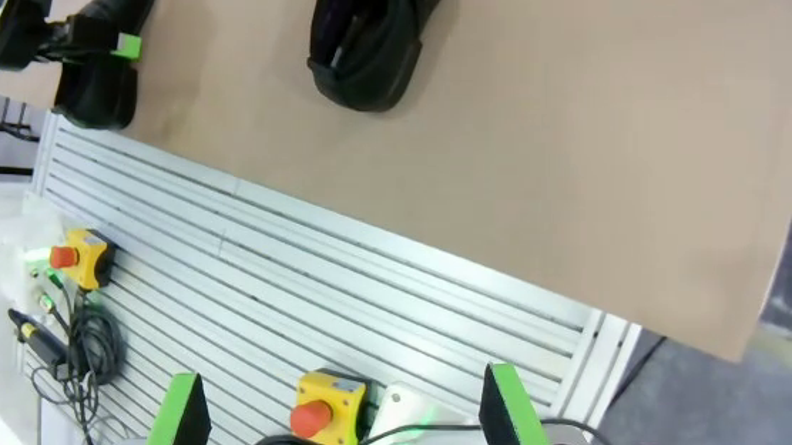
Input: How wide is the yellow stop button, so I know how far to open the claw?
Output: around 0.071 m
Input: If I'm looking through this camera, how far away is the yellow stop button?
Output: around 0.558 m
